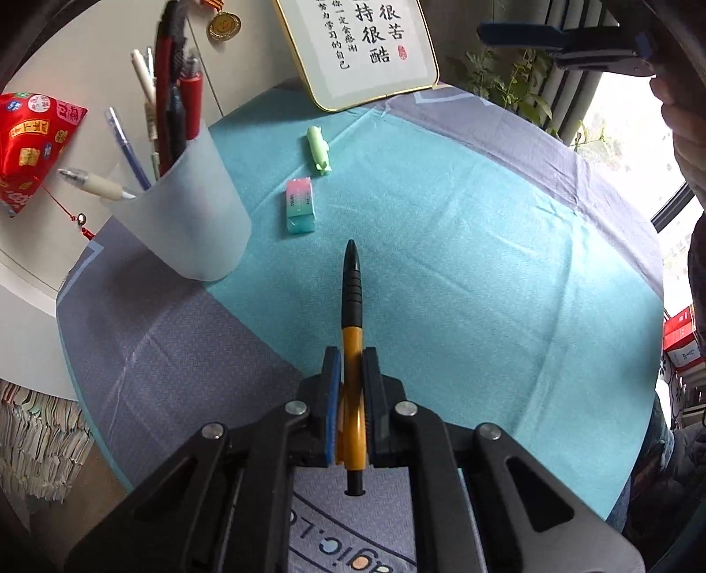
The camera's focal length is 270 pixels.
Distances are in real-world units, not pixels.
Measure the straight-line distance from pixel column 425, row 253 to pixel column 441, row 239.

0.018 meters

What is the true 3D distance from pixel column 565, row 277 to pixel column 503, row 88?

0.459 meters

Give me the range from the camera to pixel column 497, row 468.

0.050 meters

How much distance separates the camera from pixel column 441, row 239?

0.185 meters

What is the depth value of pixel column 503, row 88?

0.370 meters

